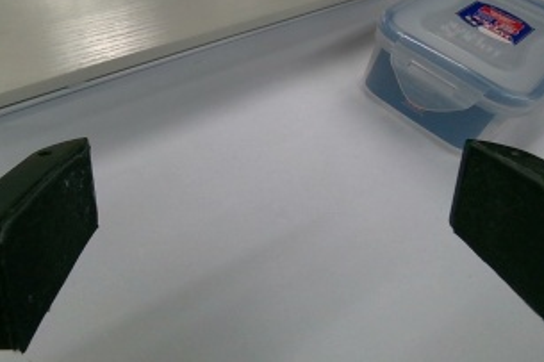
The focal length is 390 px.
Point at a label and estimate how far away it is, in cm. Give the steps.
Location: (496, 24)
Edges: (464, 7), (523, 36)
Size in the image = √((523 − 464)² + (36 − 7)²) = 66 px
Physical size ≈ 3.7 cm
Depth = focal length × physical size / size in the image = 390 × 3.7 / 66 = 21.9 cm
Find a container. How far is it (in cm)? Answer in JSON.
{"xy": [482, 47], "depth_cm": 20.9}
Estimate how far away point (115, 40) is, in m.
0.243
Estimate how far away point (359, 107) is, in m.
0.243
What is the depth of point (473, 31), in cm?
21.8
